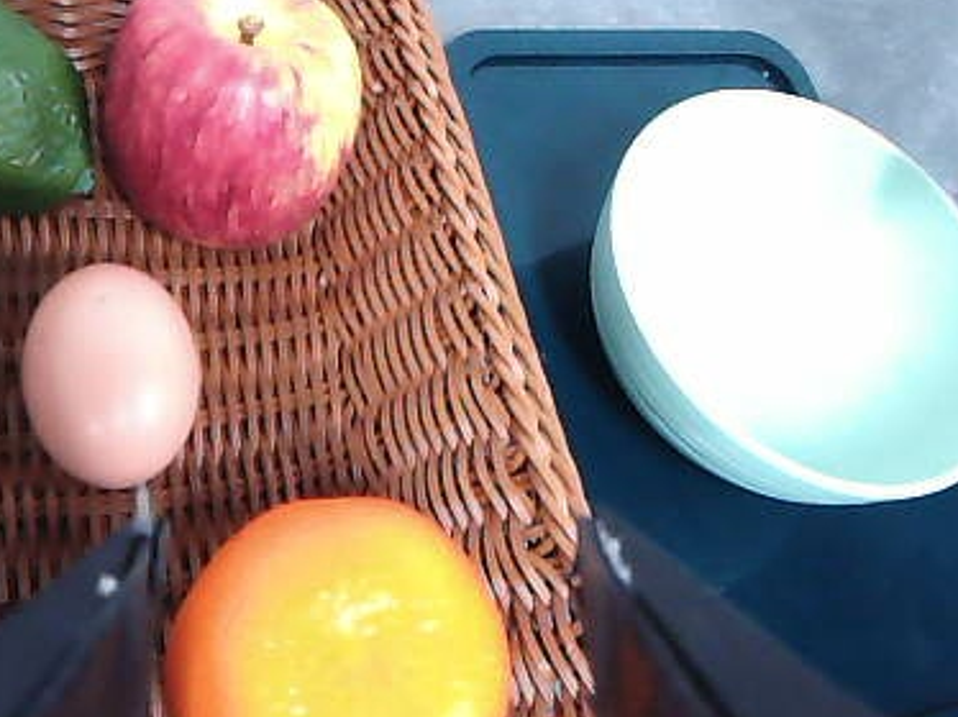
Query: When handing tools across in bottom-to-top image order, which of the egg near column 108, row 354 or the apple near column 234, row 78 passes over last?
Result: The apple
Query: If a laser dot intended for the egg near column 108, row 354 fell on the orange near column 336, row 669, would the dot be off to the right or left of where it should be?
Result: Right
Query: If every pixel's x is replaced by the image width minus x, which side of the egg near column 108, row 354 does the orange near column 336, row 669 land on, left or right?
Result: Left
Query: Which side edge, left or right, could the apple reach only after the longer sideways trip?
Result: Right
Query: With pixel rows counted downward from the top edge, which has the larger row number, the apple or the egg near column 108, row 354?
Result: The egg
